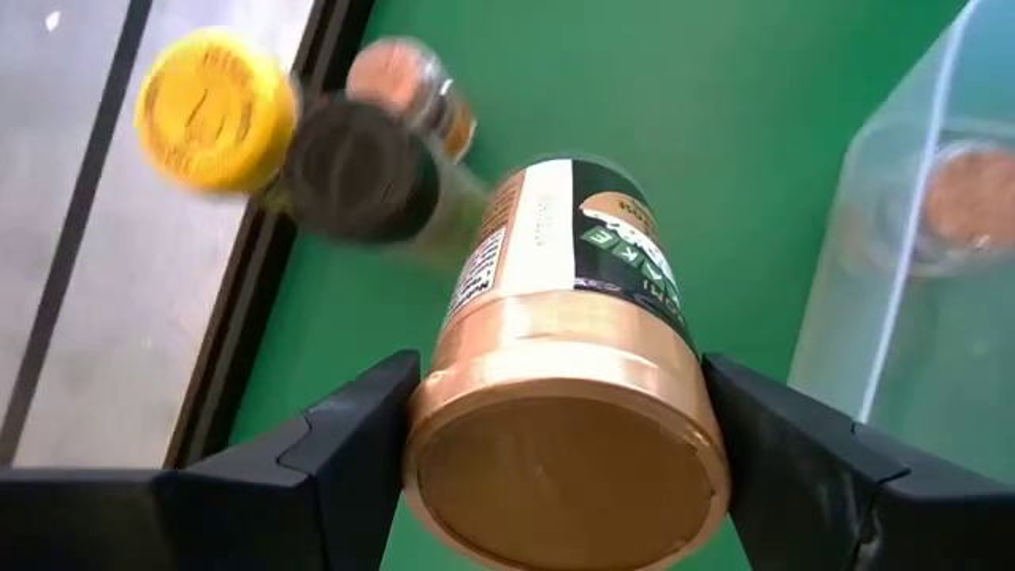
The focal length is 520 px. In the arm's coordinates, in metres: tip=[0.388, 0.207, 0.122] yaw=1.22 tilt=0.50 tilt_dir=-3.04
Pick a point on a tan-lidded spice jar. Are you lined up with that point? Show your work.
Tan-lidded spice jar: pixel (554, 318)
Where the gripper would land: (559, 380)
Error right in the picture ~ 0.003 m
Error up in the picture ~ 0.013 m
Picture right, in the arm's axes = (cos(yaw), sin(yaw)) = (cos(1.22), sin(1.22)) = (0.344, 0.939)
Picture up, in the arm's axes = (-sin(yaw), cos(yaw)) = (-0.939, 0.344)
Move = error right * picture right + error up * picture up = 0.003 * (0.344, 0.939) + 0.013 * (-0.939, 0.344) = (-0.011, 0.007) m
Goal = tip + move = (0.388, 0.207) + (-0.011, 0.007) = (0.377, 0.214) m
Distance to move = sqrt((-0.011)**2 + 0.007**2) = 0.013 m
Lined up (within 0.02 m)? 0.013 < 0.02, so yes
